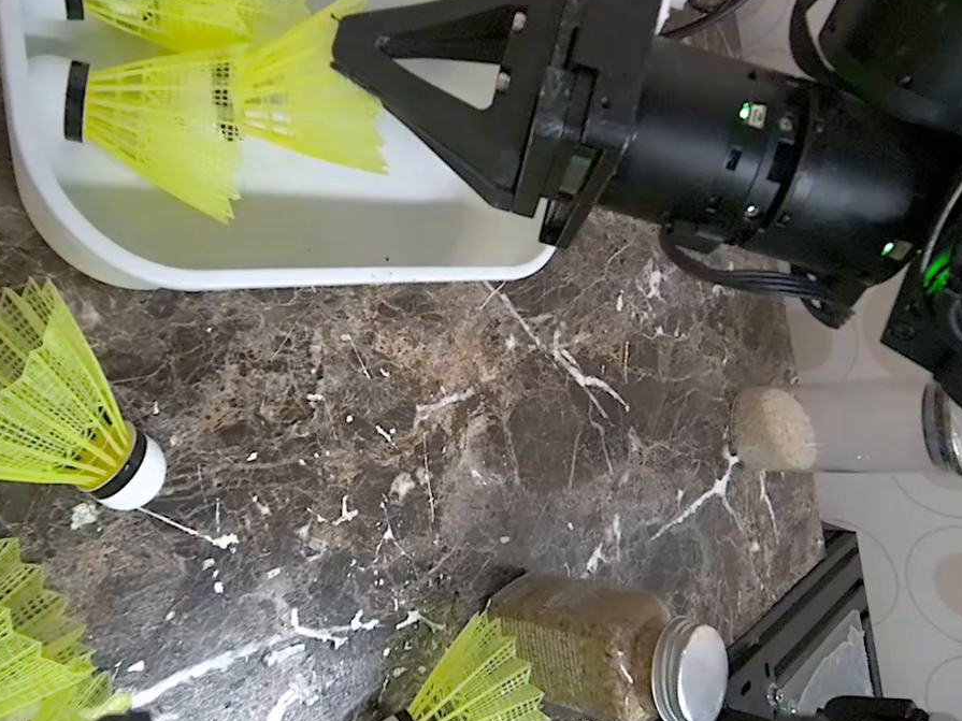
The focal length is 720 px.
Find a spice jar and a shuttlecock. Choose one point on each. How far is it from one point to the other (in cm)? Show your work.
Spice jar: pixel (629, 664), depth ≈ 32.4 cm
Shuttlecock: pixel (478, 718), depth ≈ 32.7 cm
Gap across the image ≈ 7.2 cm
Depth gap = 32.7 - 32.4 = 0.3 cm
Total distance = √(gap across the image² + depth gap²) = √(7.2² + 0.3²) = 7.2 cm
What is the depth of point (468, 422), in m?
0.395
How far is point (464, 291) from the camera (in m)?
0.403
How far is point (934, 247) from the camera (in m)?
0.223
